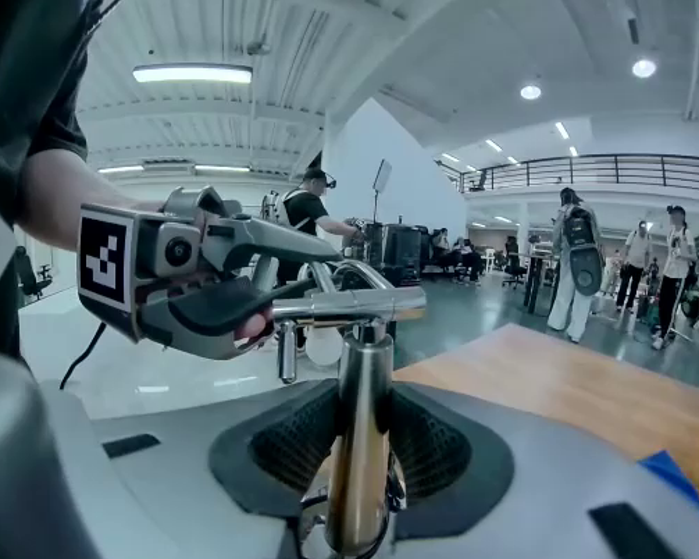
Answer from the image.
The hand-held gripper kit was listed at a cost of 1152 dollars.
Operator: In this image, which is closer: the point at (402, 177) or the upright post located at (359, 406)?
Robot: The upright post located at (359, 406).
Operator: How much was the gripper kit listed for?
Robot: It was listed at 1152 dollars.
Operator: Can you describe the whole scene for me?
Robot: In a large, bright indoor space with a white ceiling and an upper level with a railing, a grey gripper device with a black-and-white marker is held up to a shiny metal fixture. Behind it, a person wearing a headset works near some dark equipment. Other people stand or sit further back, and a wooden surface is visible on the right.
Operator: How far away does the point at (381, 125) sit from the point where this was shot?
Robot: 3.14 m.
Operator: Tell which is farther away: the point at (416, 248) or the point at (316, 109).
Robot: The point at (416, 248).
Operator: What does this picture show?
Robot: It shows a hand-held gripper device at a shiny metal fixture in a big open workspace with several people in the background.
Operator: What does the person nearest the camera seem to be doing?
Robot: They seem to be using a hand-held gripper on a shiny metal fixture.
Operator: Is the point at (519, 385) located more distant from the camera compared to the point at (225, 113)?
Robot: No.
